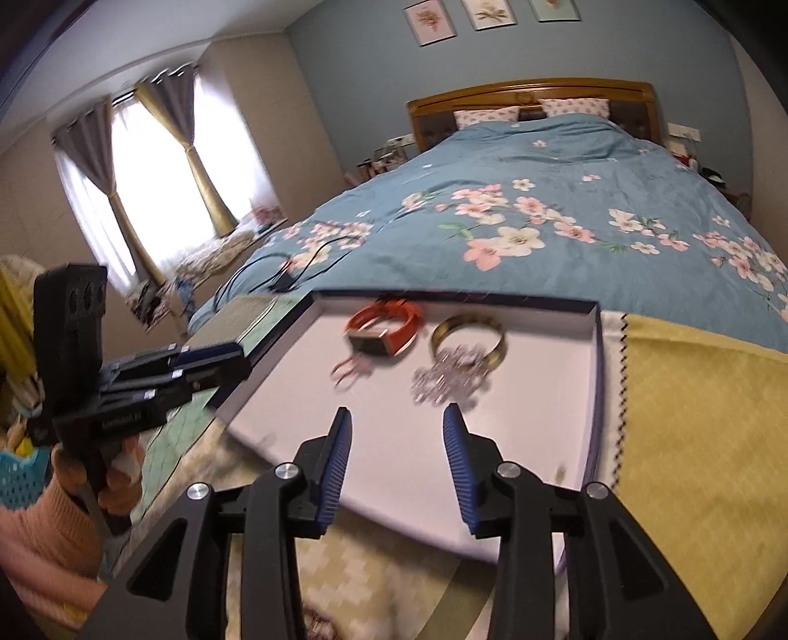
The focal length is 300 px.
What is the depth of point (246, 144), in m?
1.875
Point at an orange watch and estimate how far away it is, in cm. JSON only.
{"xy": [384, 343], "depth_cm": 25.1}
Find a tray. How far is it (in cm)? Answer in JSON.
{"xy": [540, 407], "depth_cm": 18.1}
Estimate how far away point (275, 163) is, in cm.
207.7
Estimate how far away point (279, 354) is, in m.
0.313
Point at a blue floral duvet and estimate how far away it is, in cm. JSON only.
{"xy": [562, 205], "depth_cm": 60.6}
